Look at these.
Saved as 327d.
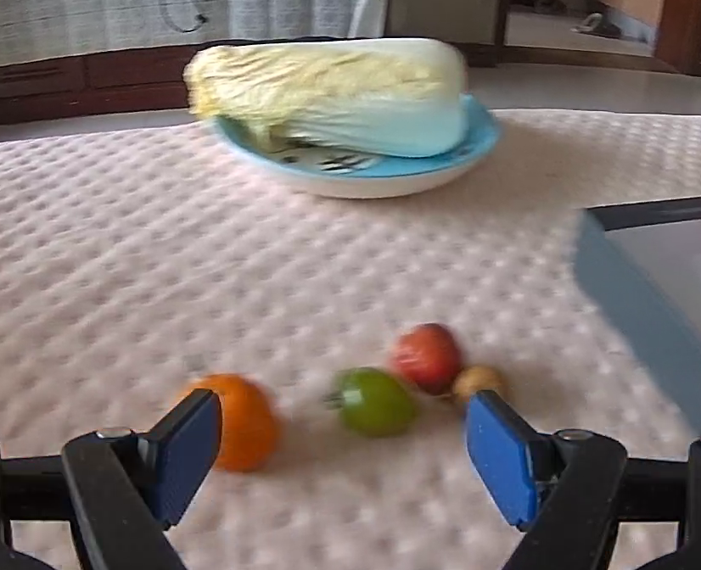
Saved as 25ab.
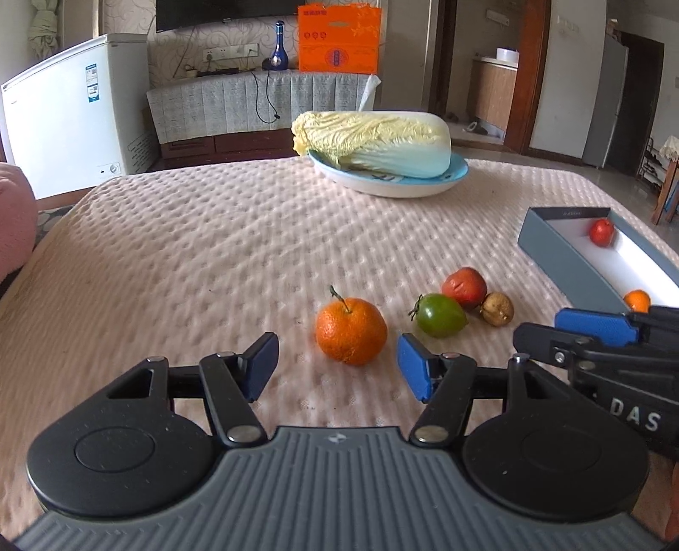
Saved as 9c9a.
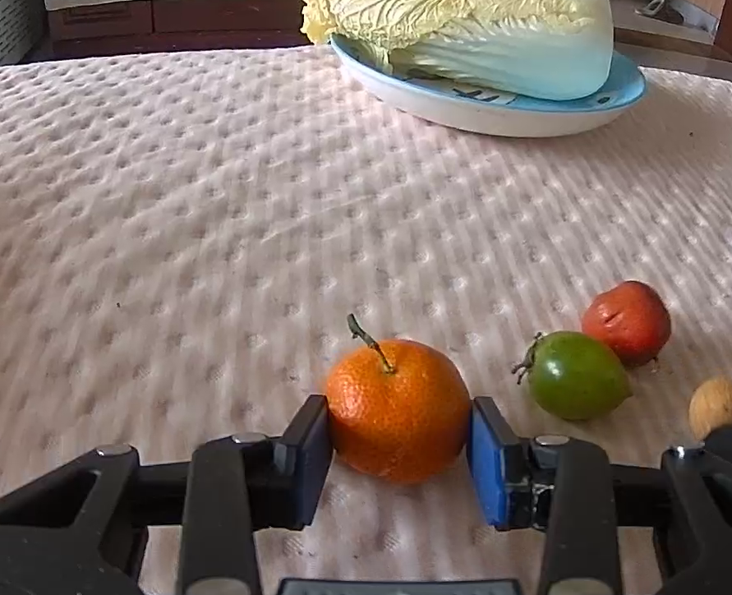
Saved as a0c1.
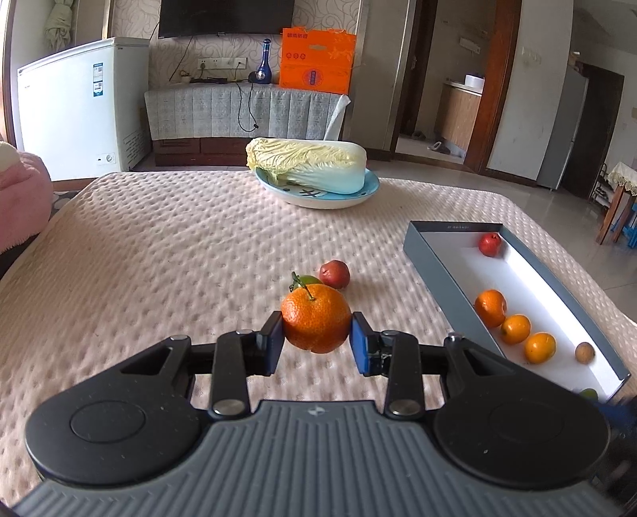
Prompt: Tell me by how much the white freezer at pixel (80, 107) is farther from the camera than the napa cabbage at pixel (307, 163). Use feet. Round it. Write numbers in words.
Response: two feet

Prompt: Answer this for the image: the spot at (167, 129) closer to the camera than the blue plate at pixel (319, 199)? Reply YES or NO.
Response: NO

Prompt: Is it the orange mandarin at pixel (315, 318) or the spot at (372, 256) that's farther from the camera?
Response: the spot at (372, 256)

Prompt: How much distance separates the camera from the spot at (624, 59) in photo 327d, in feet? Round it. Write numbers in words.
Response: eight feet

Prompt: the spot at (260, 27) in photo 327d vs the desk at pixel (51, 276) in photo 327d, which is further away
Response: the spot at (260, 27) in photo 327d

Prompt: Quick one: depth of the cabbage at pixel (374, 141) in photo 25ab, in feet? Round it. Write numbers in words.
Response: one foot

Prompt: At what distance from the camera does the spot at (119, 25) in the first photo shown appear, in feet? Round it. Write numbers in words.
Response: five feet

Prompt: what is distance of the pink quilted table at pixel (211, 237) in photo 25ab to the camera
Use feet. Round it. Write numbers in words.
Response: one foot

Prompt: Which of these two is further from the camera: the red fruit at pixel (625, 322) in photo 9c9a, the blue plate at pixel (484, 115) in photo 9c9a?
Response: the blue plate

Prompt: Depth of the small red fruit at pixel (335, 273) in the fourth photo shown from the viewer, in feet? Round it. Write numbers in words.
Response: one foot

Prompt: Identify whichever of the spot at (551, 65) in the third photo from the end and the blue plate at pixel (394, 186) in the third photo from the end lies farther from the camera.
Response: the spot at (551, 65) in the third photo from the end

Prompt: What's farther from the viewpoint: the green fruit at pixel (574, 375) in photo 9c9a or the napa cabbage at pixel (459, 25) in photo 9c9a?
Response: the napa cabbage

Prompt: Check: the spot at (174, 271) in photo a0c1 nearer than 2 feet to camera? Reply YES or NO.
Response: YES

